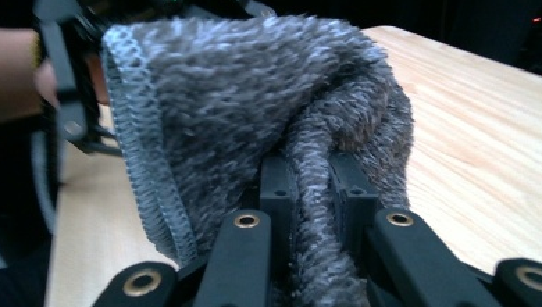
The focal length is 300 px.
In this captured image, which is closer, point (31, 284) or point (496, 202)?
point (496, 202)

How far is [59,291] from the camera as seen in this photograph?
20.6cm

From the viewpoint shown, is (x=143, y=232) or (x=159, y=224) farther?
(x=143, y=232)

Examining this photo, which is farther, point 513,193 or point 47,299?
point 513,193

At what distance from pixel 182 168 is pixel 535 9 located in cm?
169.5

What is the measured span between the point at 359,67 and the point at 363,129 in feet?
0.066

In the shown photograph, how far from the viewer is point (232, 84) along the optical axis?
0.080m

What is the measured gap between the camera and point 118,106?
80mm

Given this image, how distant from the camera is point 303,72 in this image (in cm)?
8.8

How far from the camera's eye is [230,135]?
0.083m

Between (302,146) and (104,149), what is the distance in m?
0.089

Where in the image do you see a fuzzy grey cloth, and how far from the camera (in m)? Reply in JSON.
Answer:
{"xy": [249, 102], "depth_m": 0.083}

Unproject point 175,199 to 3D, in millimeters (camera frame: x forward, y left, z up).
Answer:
(84, 26, -13)

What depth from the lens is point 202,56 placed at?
76 mm

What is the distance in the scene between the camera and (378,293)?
0.220 ft

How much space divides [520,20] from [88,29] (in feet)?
5.441

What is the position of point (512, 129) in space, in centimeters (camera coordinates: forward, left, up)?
(31.8, -26.1, 2.6)

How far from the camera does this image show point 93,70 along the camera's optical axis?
0.503 ft
